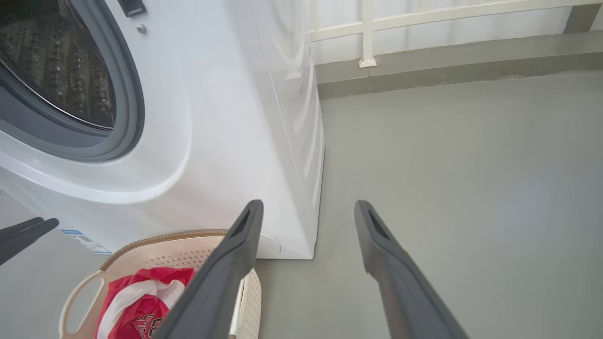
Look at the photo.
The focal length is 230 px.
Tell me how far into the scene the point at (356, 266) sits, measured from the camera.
The point at (356, 266) sits about 0.48 meters away.
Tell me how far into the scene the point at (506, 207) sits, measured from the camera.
The point at (506, 207) sits about 0.51 meters away.
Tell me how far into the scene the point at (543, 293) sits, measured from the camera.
The point at (543, 293) sits about 0.38 meters away.
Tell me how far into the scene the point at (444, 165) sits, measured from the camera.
The point at (444, 165) sits about 0.64 meters away.
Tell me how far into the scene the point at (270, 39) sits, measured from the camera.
The point at (270, 39) sits about 0.27 meters away.
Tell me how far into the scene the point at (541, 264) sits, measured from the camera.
The point at (541, 264) sits about 0.41 meters away.
